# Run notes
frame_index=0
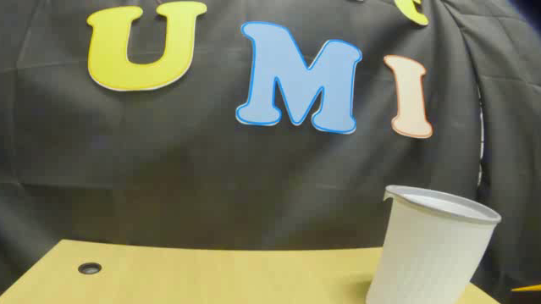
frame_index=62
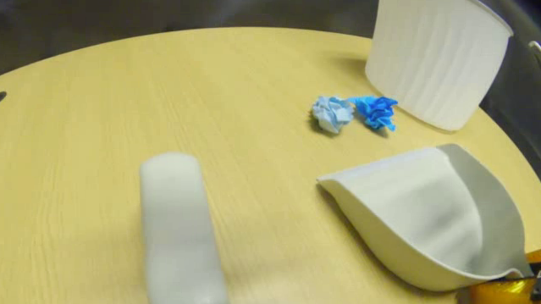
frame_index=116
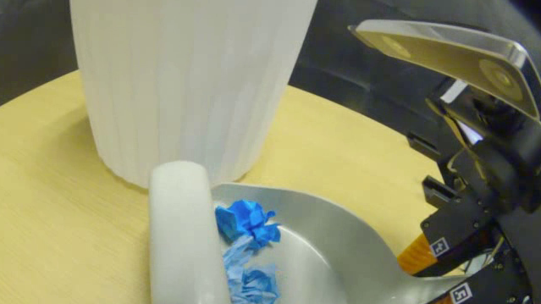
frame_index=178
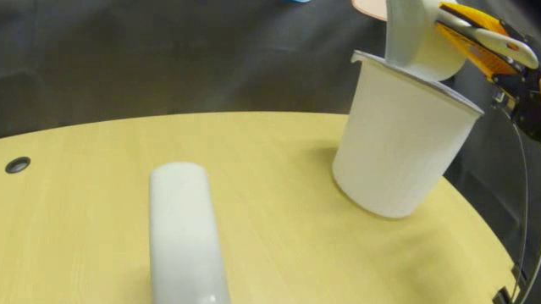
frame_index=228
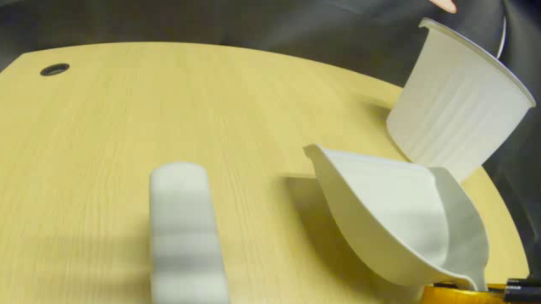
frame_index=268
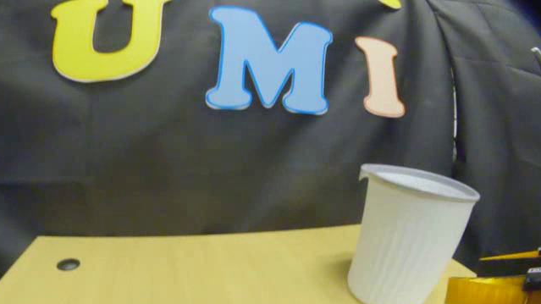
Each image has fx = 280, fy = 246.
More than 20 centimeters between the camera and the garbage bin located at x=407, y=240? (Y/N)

Y

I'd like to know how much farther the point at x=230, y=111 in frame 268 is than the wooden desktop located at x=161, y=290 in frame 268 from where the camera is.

30.3 centimeters

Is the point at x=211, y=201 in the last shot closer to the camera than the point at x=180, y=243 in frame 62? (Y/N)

N

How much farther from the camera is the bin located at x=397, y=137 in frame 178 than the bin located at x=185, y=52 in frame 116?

25.5 centimeters

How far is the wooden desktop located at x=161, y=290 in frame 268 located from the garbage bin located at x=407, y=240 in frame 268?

47.2 centimeters

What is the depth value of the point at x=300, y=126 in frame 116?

46.9 centimeters

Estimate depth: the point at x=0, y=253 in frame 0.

45.3 centimeters

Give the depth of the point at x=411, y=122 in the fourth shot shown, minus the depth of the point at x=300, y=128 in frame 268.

-43.0 centimeters

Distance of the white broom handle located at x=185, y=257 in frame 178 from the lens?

11.3 centimeters

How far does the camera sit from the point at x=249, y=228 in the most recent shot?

76.5 centimeters

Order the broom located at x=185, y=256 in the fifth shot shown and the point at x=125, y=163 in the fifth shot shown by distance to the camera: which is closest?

The broom located at x=185, y=256 in the fifth shot shown

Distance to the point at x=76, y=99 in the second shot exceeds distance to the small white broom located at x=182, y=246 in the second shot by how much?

16.6 centimeters

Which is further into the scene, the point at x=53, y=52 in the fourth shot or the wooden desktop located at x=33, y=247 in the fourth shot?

The point at x=53, y=52 in the fourth shot

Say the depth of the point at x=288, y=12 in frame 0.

69.5 centimeters

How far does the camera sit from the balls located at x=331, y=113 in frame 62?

27.9 centimeters

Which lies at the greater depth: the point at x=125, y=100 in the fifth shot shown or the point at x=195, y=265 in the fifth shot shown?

The point at x=125, y=100 in the fifth shot shown

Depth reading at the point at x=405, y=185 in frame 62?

25.1 centimeters

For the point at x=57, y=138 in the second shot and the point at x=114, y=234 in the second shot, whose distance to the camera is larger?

The point at x=57, y=138 in the second shot

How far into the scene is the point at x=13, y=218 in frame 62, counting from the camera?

14.1 centimeters

